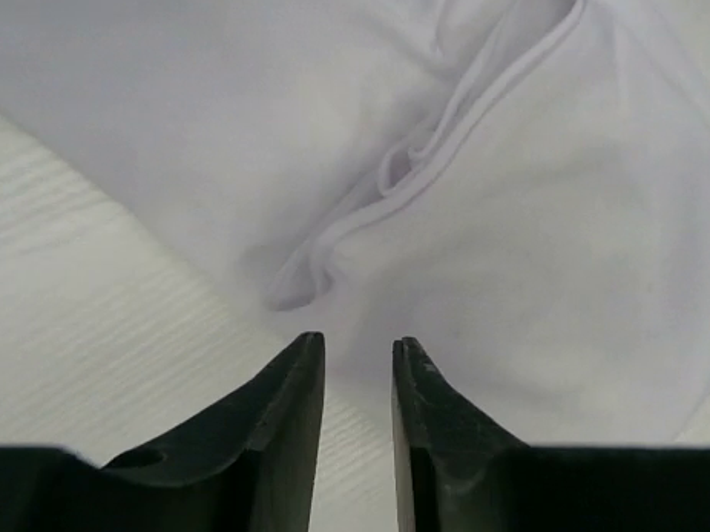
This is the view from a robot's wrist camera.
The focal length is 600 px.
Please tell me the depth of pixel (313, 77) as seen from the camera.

0.197 metres

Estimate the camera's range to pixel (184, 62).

0.189 metres

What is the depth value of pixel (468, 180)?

0.213 metres

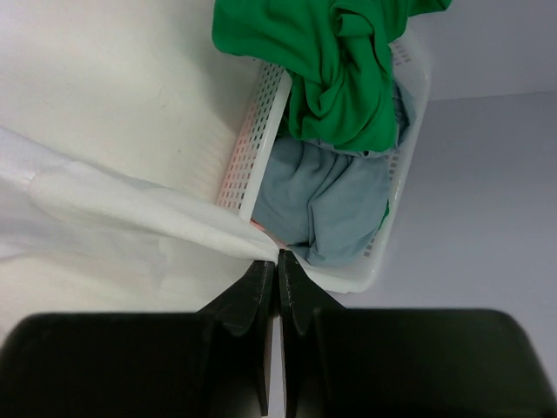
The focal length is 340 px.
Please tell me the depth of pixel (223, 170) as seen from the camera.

0.406 metres

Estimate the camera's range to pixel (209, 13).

0.366 metres

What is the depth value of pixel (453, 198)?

0.464 metres

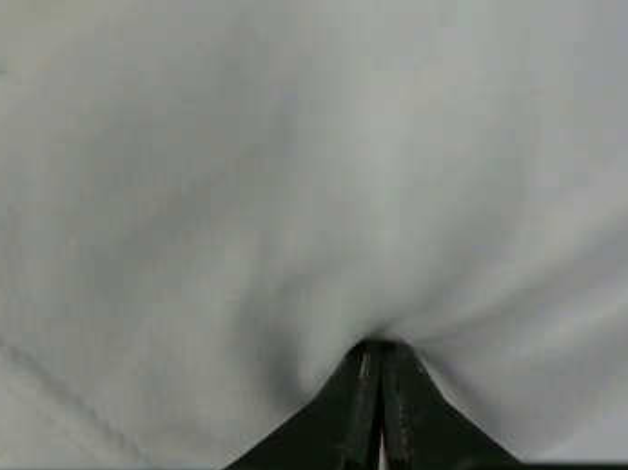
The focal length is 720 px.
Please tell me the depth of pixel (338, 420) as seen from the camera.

0.097 metres

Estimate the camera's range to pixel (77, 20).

0.120 metres

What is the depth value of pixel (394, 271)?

0.135 metres

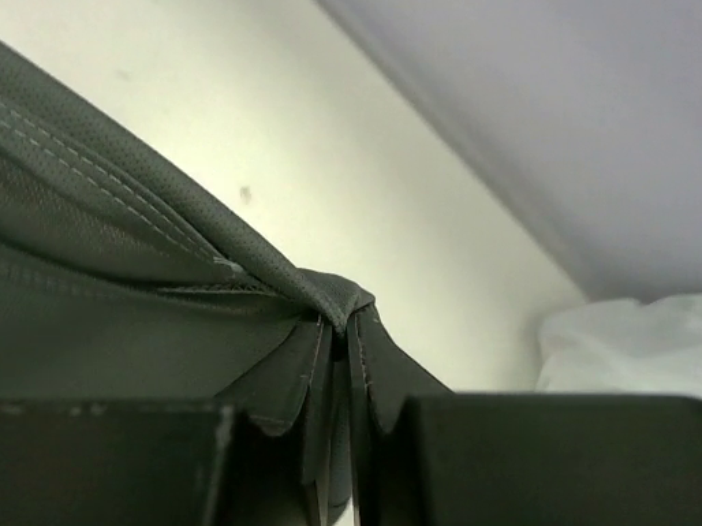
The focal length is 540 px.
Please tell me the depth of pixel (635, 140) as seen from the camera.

0.531 metres

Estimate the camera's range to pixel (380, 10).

0.677 metres

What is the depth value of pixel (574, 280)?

0.643 metres

